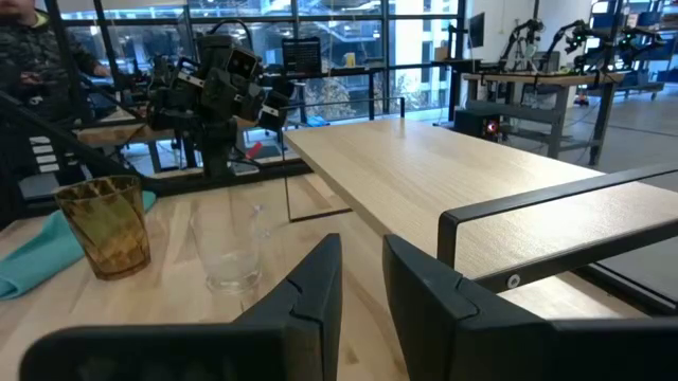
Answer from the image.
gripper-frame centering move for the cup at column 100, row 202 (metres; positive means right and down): (-0.280, 0.090)
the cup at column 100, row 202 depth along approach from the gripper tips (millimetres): 260
